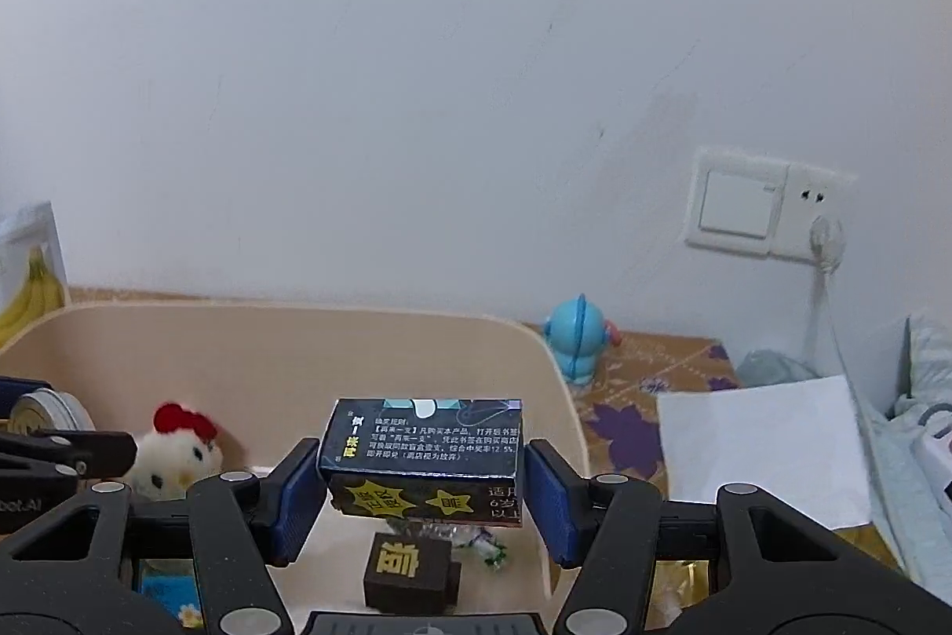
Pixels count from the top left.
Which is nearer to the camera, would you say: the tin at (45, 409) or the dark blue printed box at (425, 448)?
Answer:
dark blue printed box
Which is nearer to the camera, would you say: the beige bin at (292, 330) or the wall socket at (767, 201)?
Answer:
beige bin
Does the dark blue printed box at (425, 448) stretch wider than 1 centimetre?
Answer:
yes
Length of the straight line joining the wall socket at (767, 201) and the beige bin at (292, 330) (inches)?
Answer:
16.1
